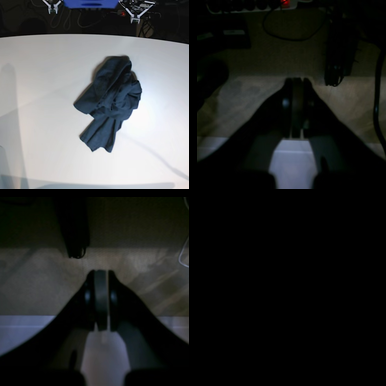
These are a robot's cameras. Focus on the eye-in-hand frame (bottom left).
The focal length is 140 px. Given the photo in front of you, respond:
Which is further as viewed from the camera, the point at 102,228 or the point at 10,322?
the point at 10,322

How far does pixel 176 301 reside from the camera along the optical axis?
968 millimetres

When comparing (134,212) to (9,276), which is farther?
(9,276)

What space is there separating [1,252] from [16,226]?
178 millimetres

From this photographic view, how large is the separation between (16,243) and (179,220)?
737 mm

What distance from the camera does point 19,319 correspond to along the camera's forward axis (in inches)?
45.18

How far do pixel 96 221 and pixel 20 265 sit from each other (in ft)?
1.514

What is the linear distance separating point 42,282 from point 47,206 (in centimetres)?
42.4

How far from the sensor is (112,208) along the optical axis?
0.572 meters

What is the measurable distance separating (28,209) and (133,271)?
567 millimetres

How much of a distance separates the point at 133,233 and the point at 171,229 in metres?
0.171

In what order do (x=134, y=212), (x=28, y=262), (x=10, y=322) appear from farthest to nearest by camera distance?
1. (x=10, y=322)
2. (x=28, y=262)
3. (x=134, y=212)

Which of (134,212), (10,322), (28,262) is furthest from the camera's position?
(10,322)

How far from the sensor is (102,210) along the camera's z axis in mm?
580

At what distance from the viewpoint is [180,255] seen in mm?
715

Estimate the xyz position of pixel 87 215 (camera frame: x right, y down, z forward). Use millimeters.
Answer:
(-26, -312, 596)

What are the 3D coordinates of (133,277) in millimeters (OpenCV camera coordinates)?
(231, -80, 833)

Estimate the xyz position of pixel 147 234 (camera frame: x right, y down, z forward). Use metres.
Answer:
(0.246, -0.262, 0.647)

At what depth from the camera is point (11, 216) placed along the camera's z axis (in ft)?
2.003

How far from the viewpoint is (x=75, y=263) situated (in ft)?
2.538

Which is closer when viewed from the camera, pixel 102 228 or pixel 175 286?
pixel 102 228

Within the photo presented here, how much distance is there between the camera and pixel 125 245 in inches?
27.04

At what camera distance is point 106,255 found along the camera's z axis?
2.408ft
